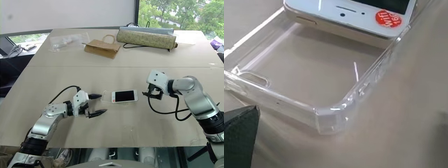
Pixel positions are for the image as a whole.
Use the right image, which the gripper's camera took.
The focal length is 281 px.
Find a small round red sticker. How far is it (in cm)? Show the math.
Location: (388, 19)
Edge pixels: (375, 16), (401, 22)
Size in pixels = sqrt((401 - 375)^2 + (22 - 16)^2) = 27 px
Actual size: about 1.2 cm
Depth = focal length * actual size / size in pixels = 281 * 1.2 / 27 = 12.5 cm
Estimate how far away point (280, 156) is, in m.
0.099
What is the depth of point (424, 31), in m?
0.142
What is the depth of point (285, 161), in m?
0.098
